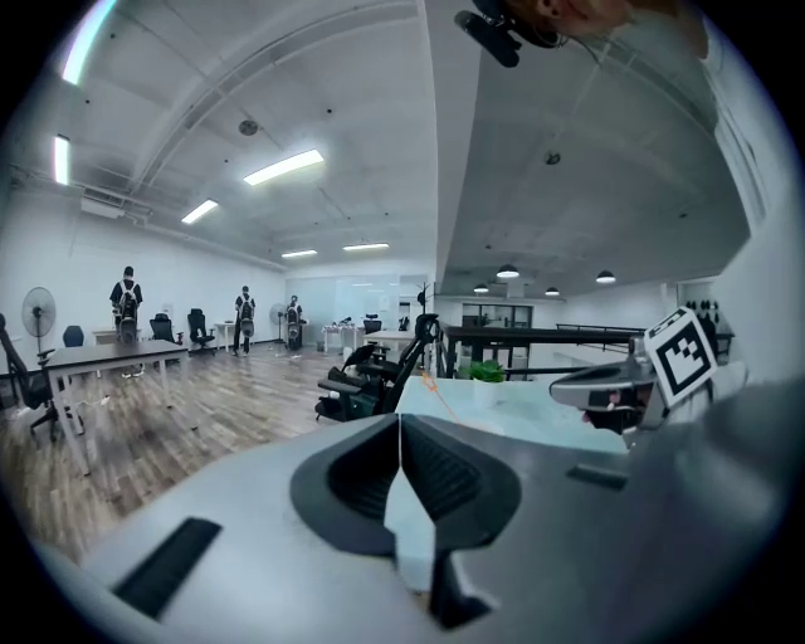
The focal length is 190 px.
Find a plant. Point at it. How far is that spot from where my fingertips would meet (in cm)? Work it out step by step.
Where the fingertips would meet: pixel (413, 407), depth ≈ 11.0 cm
Plant: pixel (491, 372), depth ≈ 58.9 cm
Forward = object depth − fingertip depth = 58.9 − 11.0 = 47.9 cm
Right of the fingertips ≈ 29.5 cm
Down from the fingertips ≈ 12.2 cm
Distance = √(forward² + right² + down²) = √(47.9² + 29.5² + 12.2²) = 57.6 cm
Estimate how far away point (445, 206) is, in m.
1.680
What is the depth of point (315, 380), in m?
2.845
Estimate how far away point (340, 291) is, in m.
5.380
